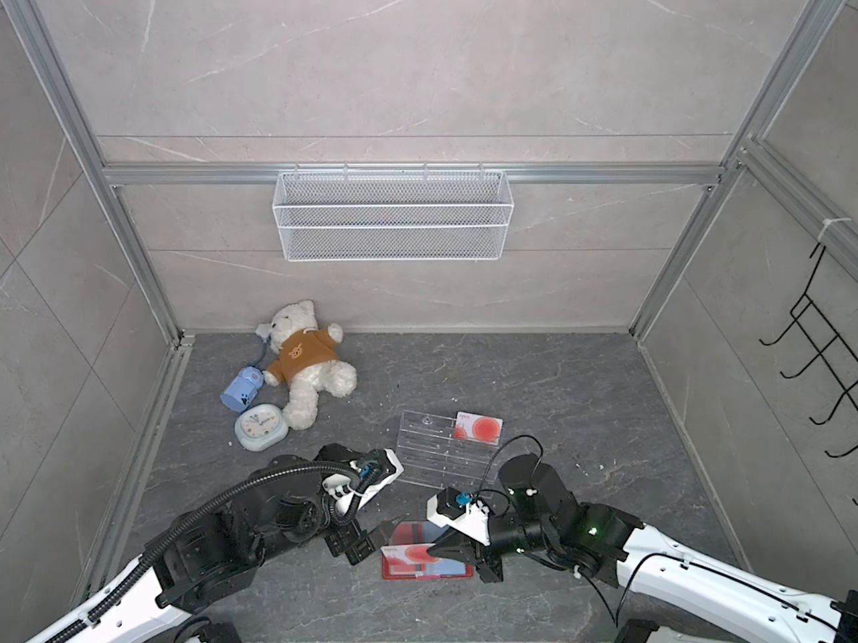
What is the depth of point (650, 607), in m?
0.824
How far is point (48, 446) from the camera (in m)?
0.818
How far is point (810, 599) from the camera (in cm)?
44.7
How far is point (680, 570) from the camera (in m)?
0.504
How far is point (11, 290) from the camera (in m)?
0.731
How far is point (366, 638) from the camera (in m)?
0.794
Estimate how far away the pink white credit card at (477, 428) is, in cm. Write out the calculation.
Edges: (453, 423), (501, 432)
Real size ≈ 9.1 cm
Size in the image = √((501 - 453)² + (432 - 423)²) = 49 px
Focal length ≈ 490 px
Distance from the camera = focal length · real size / size in the image = 490 · 9.1 / 49 = 91.0 cm
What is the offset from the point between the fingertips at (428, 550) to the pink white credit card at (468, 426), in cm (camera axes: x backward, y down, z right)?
-21.7, -16.1, 9.6
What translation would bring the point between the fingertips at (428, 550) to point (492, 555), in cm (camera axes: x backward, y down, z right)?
6.3, -1.6, 8.1
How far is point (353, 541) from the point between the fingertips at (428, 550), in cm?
20.6
